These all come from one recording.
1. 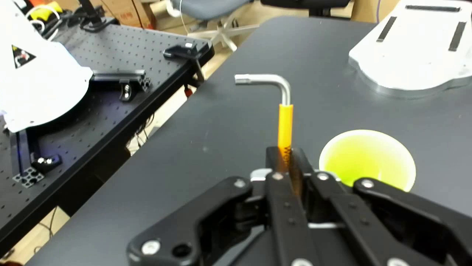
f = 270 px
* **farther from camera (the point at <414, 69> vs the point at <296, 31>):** the point at <296, 31>
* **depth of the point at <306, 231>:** 8 cm
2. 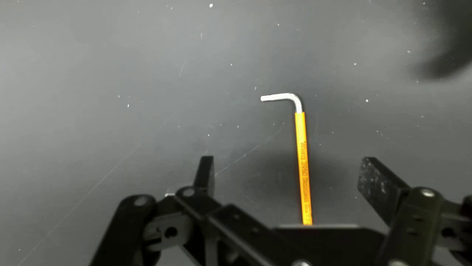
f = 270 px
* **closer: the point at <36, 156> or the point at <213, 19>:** the point at <213, 19>
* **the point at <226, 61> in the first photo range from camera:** 61 cm
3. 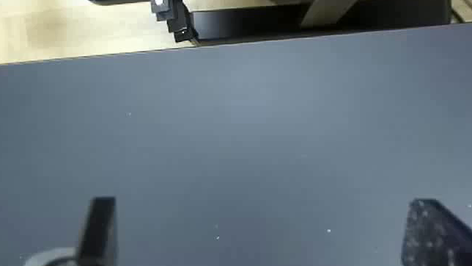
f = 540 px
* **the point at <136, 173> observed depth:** 61 cm
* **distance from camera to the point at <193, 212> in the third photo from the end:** 10 cm
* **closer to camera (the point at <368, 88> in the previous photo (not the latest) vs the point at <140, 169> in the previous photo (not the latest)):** the point at <368, 88> in the previous photo (not the latest)
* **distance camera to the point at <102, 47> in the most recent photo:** 137 cm
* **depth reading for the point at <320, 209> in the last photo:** 60 cm
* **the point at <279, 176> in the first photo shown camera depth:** 13 cm
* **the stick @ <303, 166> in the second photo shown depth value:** 24 cm
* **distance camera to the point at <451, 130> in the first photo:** 37 cm
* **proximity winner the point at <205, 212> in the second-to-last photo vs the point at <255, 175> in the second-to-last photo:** the point at <205, 212> in the second-to-last photo
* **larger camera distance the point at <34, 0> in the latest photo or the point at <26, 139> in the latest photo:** the point at <34, 0> in the latest photo
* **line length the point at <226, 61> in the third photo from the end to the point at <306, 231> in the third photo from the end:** 56 cm
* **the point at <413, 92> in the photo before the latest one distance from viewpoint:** 21 cm
